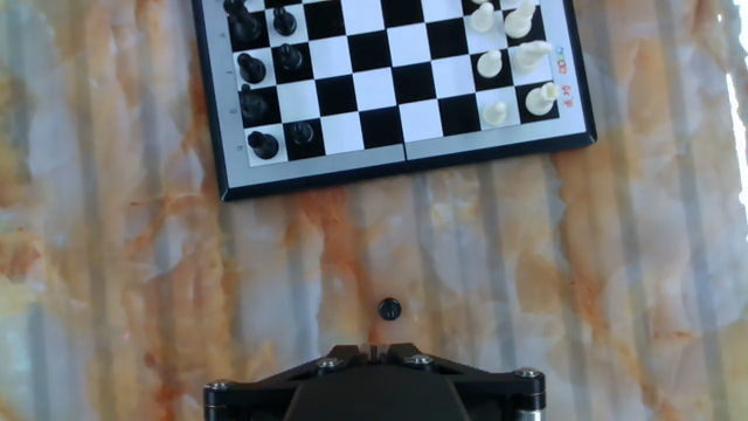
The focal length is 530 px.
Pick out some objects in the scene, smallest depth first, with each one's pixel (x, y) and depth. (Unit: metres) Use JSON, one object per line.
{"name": "black chess piece", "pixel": [265, 146], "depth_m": 0.288}
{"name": "black chess piece", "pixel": [302, 132], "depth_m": 0.291}
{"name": "white chess piece", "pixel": [494, 114], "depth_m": 0.292}
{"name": "white chess piece", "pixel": [540, 101], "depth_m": 0.292}
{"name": "black chess piece", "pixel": [254, 108], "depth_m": 0.293}
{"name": "black chess piece", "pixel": [253, 70], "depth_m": 0.293}
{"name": "black chess piece", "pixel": [290, 57], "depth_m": 0.295}
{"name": "white chess piece", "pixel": [489, 64], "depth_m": 0.297}
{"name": "white chess piece", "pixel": [528, 56], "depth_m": 0.298}
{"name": "black chess piece", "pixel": [284, 23], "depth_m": 0.302}
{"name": "chessboard", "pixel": [299, 94], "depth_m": 0.306}

